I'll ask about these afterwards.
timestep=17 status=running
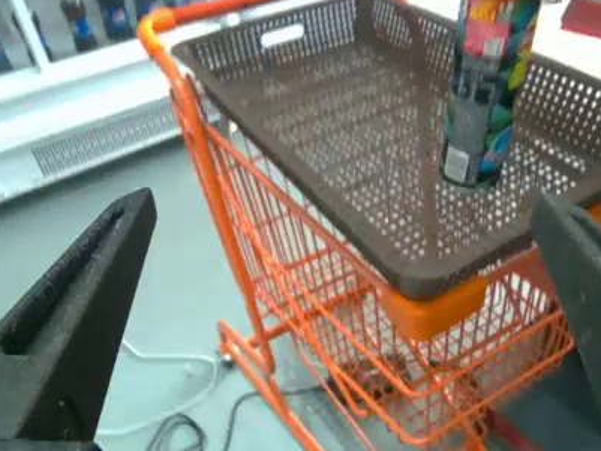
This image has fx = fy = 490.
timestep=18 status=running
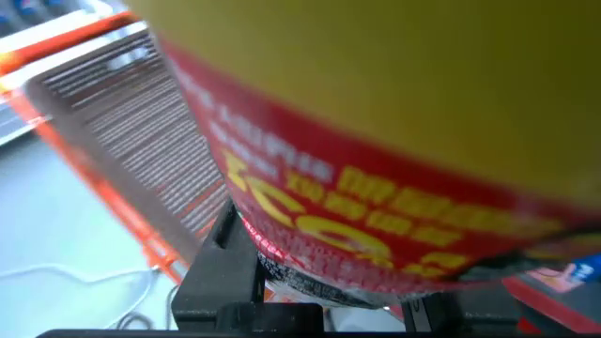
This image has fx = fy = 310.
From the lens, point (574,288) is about 0.625 metres away.
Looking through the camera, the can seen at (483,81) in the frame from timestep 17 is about 0.450 metres away.
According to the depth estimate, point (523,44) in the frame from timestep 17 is 0.419 metres from the camera.
